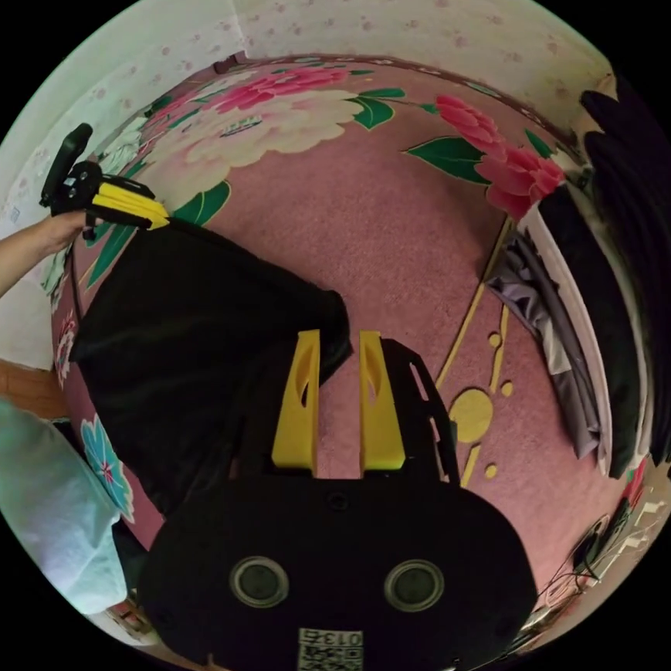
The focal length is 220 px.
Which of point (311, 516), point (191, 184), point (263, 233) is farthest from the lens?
point (191, 184)

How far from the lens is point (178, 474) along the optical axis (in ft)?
0.619

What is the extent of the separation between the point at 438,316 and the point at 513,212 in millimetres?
289

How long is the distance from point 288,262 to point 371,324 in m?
0.132

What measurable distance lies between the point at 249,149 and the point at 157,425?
546 millimetres

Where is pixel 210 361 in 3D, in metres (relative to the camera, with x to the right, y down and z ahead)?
(-0.147, 0.031, 0.229)

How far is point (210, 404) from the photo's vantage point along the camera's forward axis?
0.712ft

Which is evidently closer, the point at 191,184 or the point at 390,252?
the point at 390,252

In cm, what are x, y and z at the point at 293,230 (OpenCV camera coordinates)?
(-5.9, -14.6, 27.7)

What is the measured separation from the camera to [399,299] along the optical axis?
0.799 ft

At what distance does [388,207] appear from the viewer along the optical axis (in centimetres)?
28.0

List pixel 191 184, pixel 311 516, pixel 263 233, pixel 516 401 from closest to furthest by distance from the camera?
pixel 311 516
pixel 516 401
pixel 263 233
pixel 191 184

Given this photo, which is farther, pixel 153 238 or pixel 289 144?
pixel 289 144

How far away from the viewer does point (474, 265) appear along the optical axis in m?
0.251

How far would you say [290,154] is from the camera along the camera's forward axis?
1.080 ft

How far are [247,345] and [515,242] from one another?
34.4 cm

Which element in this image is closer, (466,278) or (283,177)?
(466,278)

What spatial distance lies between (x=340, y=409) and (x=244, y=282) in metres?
0.189

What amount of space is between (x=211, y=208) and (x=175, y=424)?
0.343 meters

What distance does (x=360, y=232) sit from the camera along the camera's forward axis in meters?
0.271

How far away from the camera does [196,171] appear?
348 mm

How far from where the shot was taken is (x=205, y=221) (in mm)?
294

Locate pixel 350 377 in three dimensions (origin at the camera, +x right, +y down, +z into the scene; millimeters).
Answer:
(16, 44, 224)
